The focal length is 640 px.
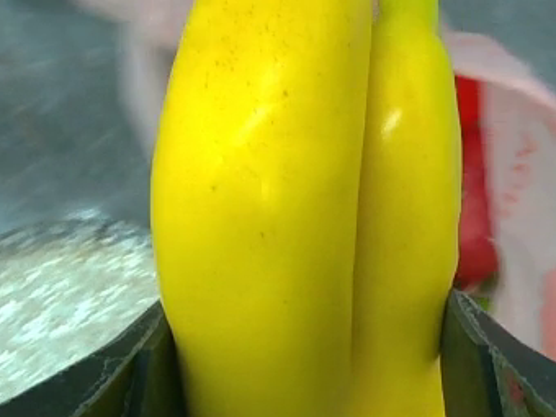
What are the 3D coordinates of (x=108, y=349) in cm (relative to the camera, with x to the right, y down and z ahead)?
(-2.8, 2.4, 11.0)

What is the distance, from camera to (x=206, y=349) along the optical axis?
4.62 inches

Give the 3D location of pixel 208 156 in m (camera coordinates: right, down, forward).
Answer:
(-0.011, -0.008, 0.106)

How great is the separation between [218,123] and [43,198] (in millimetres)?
390

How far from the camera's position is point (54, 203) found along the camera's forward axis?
464 millimetres

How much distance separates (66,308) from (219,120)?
0.369 meters

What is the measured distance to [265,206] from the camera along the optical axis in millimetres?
105

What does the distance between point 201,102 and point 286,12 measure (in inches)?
0.82

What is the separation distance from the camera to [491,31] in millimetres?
542

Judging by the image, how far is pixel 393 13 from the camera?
138 millimetres

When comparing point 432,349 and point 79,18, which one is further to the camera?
point 79,18

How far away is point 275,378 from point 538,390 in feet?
0.158

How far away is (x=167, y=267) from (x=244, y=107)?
1.31 inches

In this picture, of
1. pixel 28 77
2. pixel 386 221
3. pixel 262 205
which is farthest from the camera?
pixel 28 77

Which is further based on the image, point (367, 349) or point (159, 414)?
point (367, 349)

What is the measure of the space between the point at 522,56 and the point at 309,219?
1.638 feet

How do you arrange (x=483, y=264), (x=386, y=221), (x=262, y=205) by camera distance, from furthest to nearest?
(x=483, y=264)
(x=386, y=221)
(x=262, y=205)

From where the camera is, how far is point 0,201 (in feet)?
1.507

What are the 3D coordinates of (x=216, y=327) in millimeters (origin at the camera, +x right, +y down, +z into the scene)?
(-11, 21, 114)

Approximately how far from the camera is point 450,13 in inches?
21.23

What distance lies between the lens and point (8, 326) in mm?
434

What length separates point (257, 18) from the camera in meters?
0.109

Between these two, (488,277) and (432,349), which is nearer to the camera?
(432,349)
